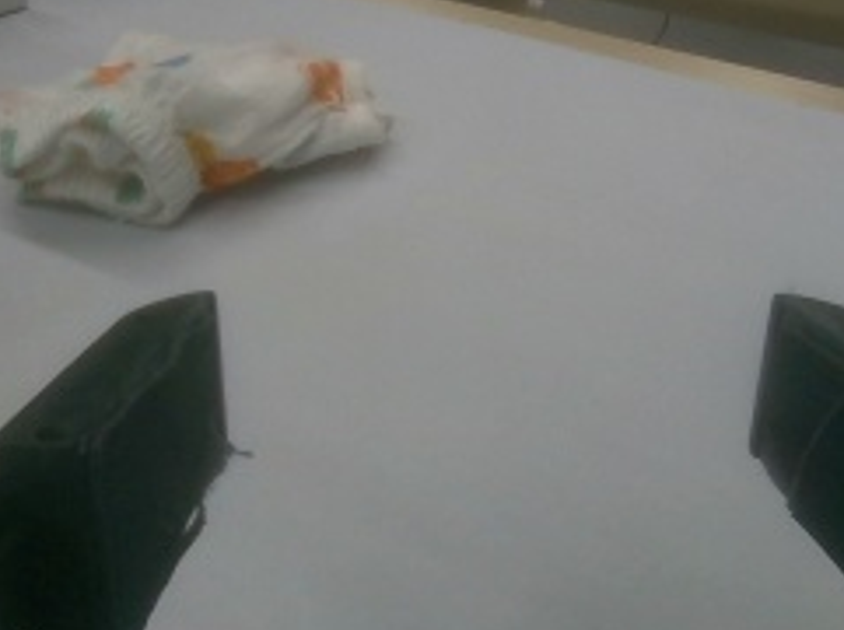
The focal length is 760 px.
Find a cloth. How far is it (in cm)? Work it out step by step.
Position in the image: (169, 124)
Endpoints: (17, 179), (331, 59)
Span in pixels = √((331 - 17)² + (179 - 59)²) = 336 px
Real span ≈ 12.9 cm
Depth = focal length · real span / span in pixels = 760 · 12.9 / 336 = 29.2 cm
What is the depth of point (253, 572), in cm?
17.5
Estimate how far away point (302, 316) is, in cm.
24.7
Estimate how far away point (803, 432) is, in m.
0.086
